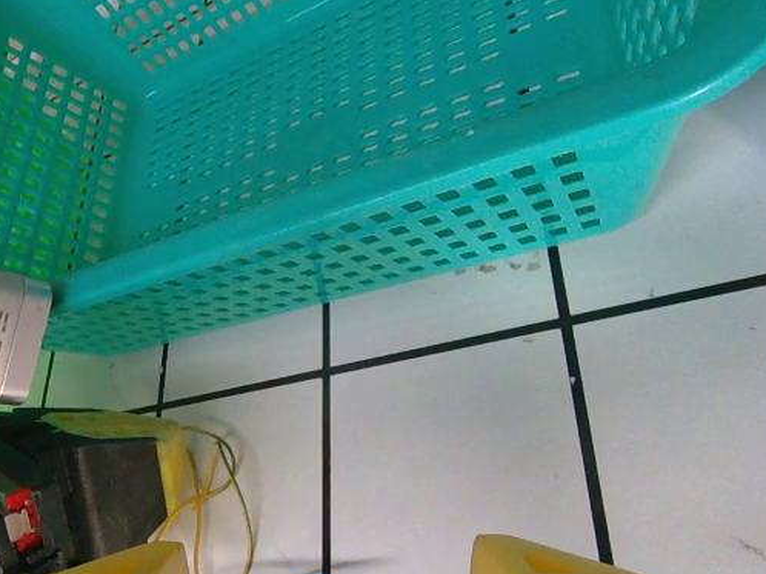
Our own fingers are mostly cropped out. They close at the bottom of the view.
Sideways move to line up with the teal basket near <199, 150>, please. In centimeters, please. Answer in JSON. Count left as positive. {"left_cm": 7.2}
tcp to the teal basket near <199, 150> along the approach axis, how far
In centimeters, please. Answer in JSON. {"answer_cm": 31.3}
